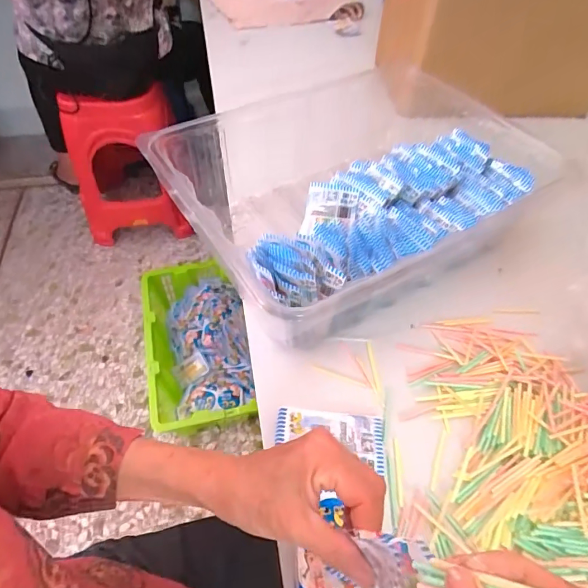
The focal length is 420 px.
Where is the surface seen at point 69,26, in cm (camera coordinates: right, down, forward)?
(-49.5, -59.0, 92.1)

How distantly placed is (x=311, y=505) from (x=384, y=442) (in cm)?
18.0

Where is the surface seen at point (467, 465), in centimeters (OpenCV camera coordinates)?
(17.0, 16.8, 40.9)

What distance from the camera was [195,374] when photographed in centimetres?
111.2

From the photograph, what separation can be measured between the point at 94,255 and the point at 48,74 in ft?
1.817

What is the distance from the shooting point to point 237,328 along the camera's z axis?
1.165m

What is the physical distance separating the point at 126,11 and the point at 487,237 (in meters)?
0.909

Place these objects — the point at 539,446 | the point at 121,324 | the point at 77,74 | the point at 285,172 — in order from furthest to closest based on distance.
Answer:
the point at 121,324
the point at 77,74
the point at 285,172
the point at 539,446

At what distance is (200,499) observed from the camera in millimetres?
282

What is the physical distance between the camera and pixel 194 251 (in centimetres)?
140.7

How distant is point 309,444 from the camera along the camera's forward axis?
275 mm

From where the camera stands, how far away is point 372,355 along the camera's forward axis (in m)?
0.488

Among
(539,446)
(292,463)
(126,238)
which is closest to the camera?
(292,463)

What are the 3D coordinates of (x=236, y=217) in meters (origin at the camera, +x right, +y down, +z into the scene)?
(-0.085, -0.113, 0.613)

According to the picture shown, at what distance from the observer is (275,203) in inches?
26.49

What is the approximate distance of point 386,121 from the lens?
686 mm

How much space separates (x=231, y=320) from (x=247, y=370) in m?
0.157

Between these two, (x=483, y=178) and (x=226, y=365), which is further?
(x=226, y=365)

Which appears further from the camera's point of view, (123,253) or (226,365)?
(123,253)

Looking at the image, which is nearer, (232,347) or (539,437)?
(539,437)

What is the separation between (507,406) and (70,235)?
149.6 centimetres

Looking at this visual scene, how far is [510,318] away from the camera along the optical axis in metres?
0.528

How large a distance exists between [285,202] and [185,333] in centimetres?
59.3
